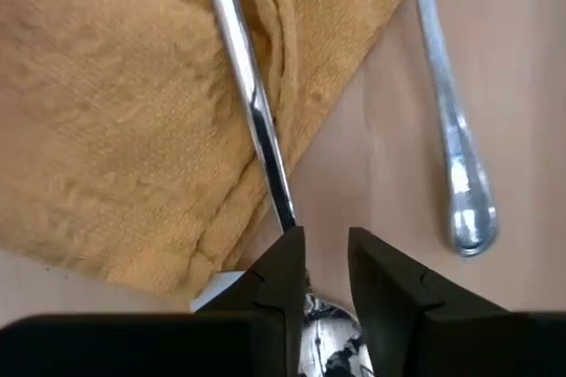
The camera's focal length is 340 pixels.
claw alignment to the utensil handle at (227, 24) ... left 3.0 centimetres, up 6.6 centimetres
left or right the spoon at (473, 214) ... right
the utensil handle at (227, 24) distance from lens ... 10.3 centimetres
the yellow cloth at (134, 230) separation from fingertips ... 6.1 centimetres
distance from camera to the spoon at (473, 214) ... 13.3 centimetres
